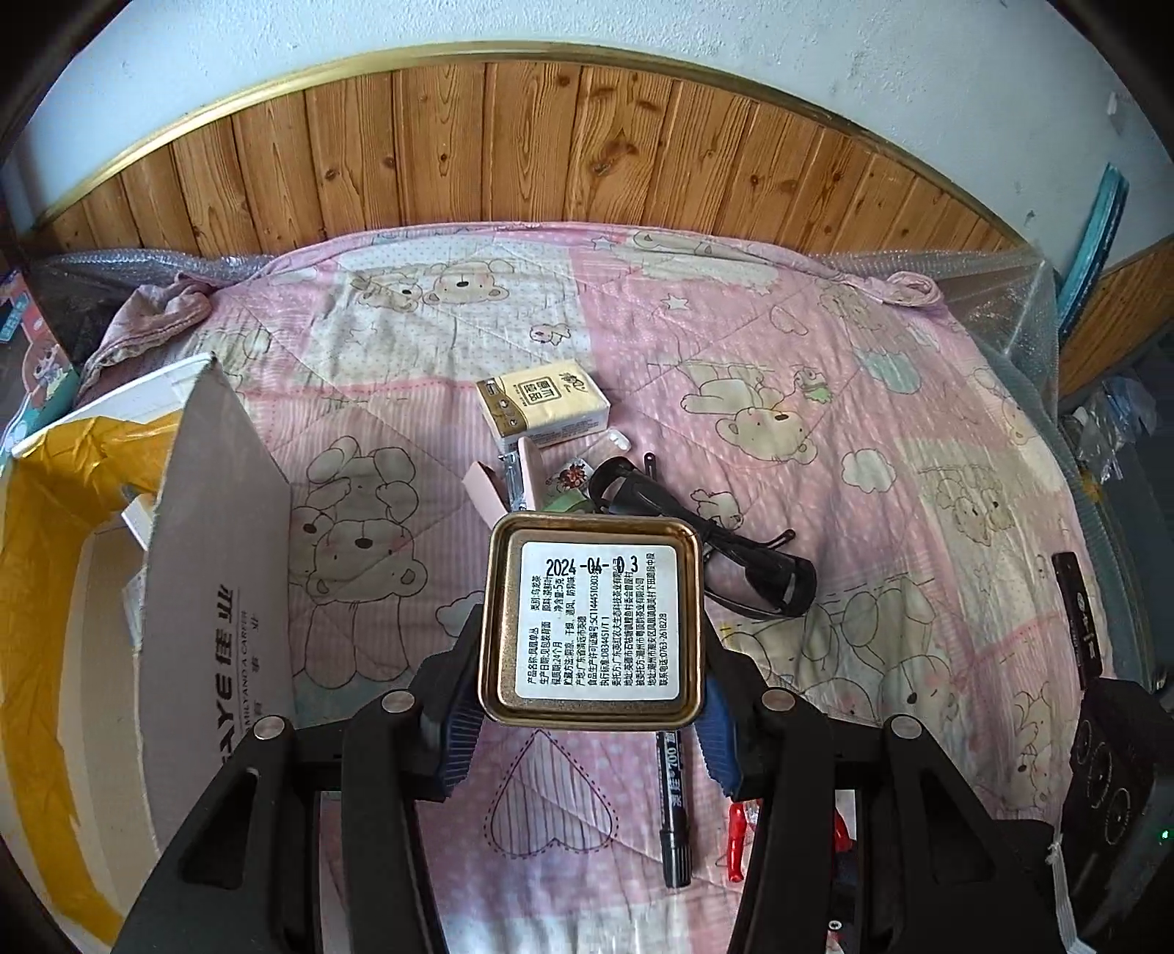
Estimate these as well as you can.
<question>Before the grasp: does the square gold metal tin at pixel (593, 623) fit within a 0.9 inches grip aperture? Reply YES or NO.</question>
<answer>NO</answer>
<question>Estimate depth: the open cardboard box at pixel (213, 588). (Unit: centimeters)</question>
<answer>about 13.8 centimeters</answer>
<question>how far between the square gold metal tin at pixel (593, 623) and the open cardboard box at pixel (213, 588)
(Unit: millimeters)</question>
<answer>about 164 millimeters</answer>
